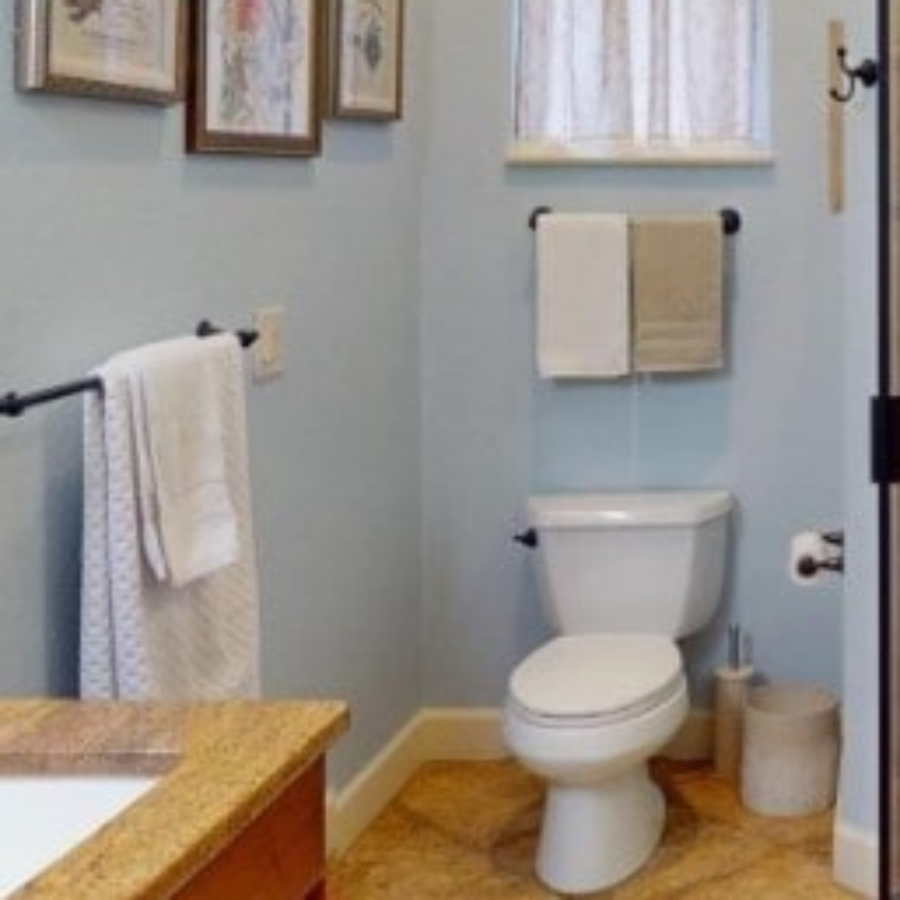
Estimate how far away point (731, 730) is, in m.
3.705
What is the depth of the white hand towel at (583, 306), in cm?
365.4
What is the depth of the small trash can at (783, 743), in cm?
348.3
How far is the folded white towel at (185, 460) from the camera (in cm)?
219.1
